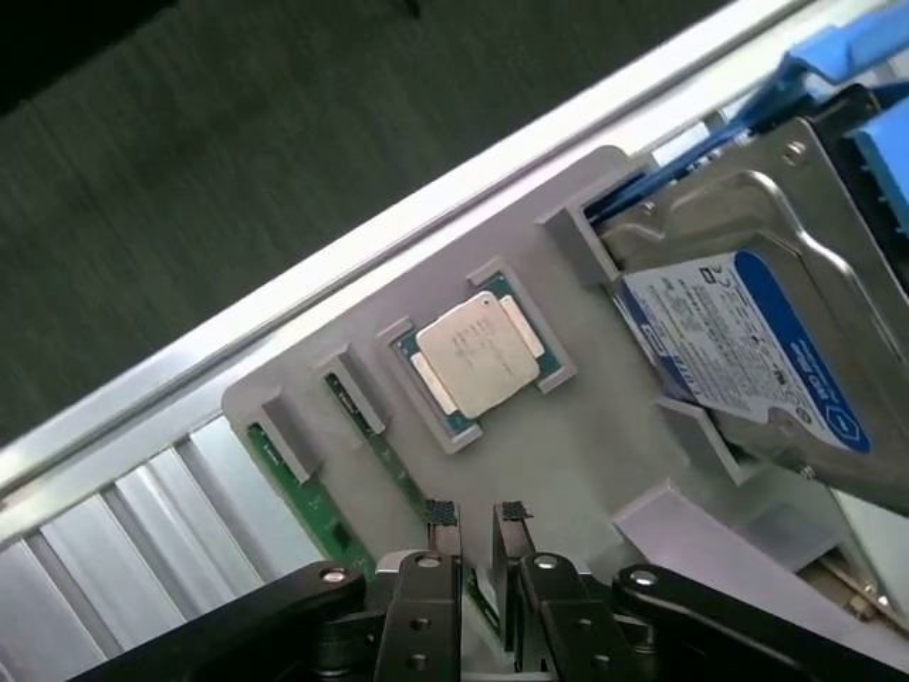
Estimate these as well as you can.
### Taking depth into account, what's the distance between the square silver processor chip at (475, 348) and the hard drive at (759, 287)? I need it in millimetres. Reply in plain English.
Going straight from the square silver processor chip at (475, 348) to the hard drive at (759, 287) covers 116 mm.

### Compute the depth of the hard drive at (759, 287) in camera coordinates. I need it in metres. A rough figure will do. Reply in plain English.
Looking through the camera, the hard drive at (759, 287) is about 0.13 m away.

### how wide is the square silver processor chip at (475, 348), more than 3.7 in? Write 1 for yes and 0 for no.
0

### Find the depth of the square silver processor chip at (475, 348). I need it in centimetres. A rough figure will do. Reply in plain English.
The square silver processor chip at (475, 348) has a depth from the camera of 23 cm.

